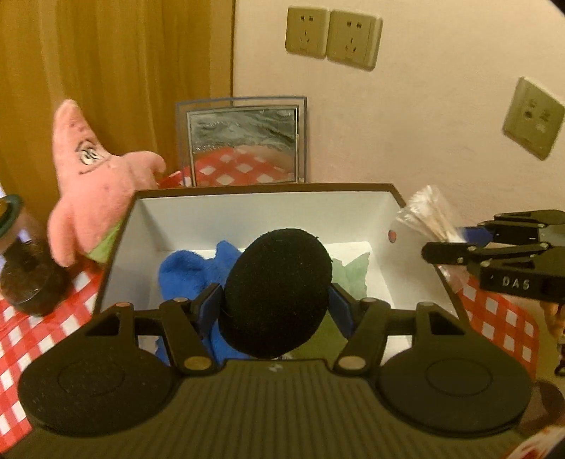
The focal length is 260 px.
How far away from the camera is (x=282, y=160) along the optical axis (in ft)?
1.50

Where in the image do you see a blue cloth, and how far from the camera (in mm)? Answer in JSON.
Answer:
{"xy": [187, 268], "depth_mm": 259}

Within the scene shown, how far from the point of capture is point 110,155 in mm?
315

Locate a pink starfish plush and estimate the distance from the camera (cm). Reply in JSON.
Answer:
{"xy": [88, 177], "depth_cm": 27.6}

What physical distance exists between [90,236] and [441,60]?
524 millimetres

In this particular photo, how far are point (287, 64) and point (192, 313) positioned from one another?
460 millimetres

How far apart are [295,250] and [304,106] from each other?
0.35 m

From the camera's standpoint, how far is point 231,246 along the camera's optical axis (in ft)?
1.20

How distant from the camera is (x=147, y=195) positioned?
299 millimetres

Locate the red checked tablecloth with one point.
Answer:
[21,339]

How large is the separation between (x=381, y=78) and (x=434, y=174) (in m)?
0.17

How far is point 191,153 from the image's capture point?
0.41 metres

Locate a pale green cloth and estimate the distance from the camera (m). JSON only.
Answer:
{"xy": [351, 274], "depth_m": 0.336}

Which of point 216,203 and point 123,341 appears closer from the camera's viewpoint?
point 123,341

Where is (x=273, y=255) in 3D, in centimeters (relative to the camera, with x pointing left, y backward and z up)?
(0.1, -14.0, -1.7)

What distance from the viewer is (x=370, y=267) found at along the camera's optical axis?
371mm

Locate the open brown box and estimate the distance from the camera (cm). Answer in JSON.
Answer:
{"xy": [254, 189], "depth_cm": 31.4}

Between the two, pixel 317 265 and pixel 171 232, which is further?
pixel 171 232

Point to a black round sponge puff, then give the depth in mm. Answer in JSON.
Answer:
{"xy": [277, 293], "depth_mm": 129}

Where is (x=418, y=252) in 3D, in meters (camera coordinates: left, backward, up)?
(-0.170, -0.279, -0.034)

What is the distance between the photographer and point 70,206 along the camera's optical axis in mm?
262

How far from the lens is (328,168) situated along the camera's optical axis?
0.49 m
